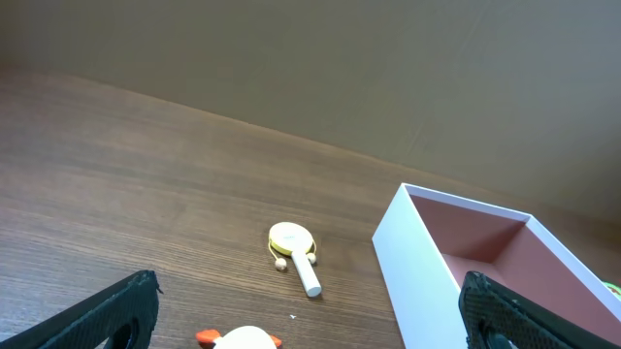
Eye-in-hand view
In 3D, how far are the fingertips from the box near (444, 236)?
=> 0.357 m
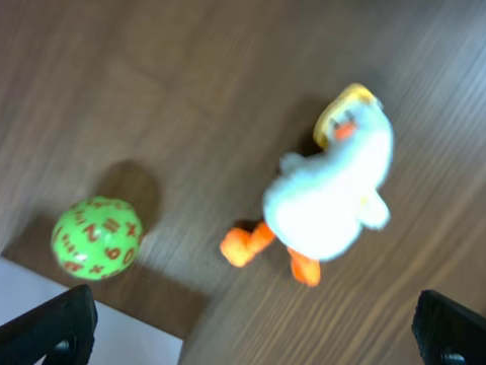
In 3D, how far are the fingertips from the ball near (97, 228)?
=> 0.187 m
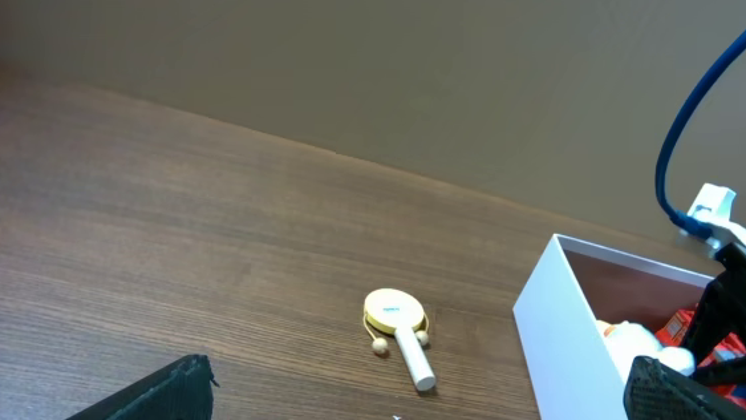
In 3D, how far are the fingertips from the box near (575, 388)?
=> 0.223 m
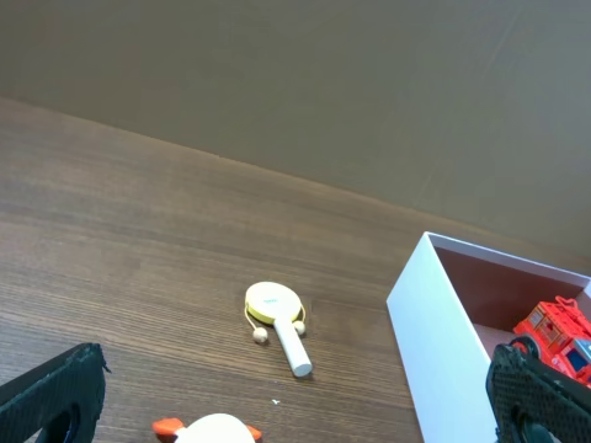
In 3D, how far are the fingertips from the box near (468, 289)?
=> 0.349 m
